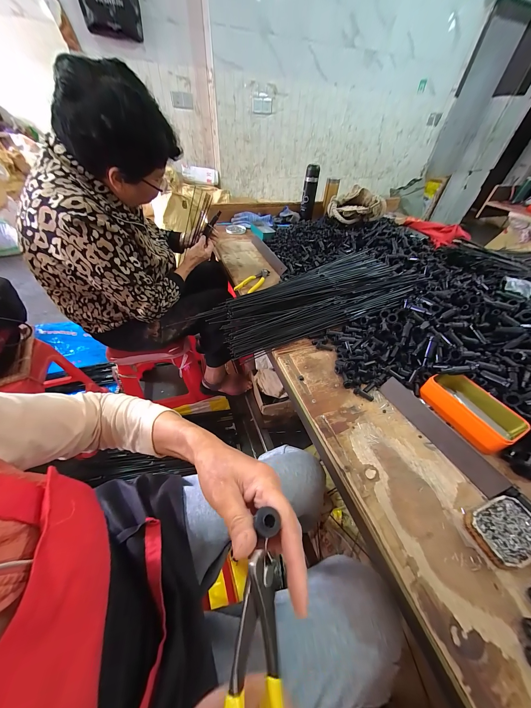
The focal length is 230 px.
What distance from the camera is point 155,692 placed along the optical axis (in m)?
0.262

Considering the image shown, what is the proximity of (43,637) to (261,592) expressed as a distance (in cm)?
14.3

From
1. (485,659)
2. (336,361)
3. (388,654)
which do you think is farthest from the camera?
(336,361)

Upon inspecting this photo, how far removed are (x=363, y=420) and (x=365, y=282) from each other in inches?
16.82

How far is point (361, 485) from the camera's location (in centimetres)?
34.3

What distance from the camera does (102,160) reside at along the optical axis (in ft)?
1.588

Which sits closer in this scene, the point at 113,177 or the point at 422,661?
the point at 113,177

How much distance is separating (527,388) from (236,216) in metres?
1.164

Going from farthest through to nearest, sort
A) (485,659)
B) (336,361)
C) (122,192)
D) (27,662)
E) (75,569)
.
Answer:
1. (122,192)
2. (336,361)
3. (485,659)
4. (75,569)
5. (27,662)

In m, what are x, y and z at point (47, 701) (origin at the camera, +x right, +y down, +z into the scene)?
(-0.130, 0.207, 0.137)

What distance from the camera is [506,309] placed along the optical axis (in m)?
0.543

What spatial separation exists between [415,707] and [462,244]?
1.387m

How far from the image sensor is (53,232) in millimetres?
527

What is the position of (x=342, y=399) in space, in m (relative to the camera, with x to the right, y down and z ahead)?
(0.153, 0.090, 0.452)

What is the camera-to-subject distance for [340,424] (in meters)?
0.414

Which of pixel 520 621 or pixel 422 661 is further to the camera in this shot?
pixel 422 661

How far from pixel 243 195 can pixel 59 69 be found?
7.671 feet

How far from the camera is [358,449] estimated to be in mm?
383

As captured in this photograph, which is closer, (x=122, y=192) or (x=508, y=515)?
(x=508, y=515)

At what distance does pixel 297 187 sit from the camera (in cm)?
231.7

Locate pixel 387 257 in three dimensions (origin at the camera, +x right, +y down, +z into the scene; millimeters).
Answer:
(419, -330, 785)

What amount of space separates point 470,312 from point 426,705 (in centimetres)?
101.0

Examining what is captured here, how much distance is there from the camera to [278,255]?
0.841 m
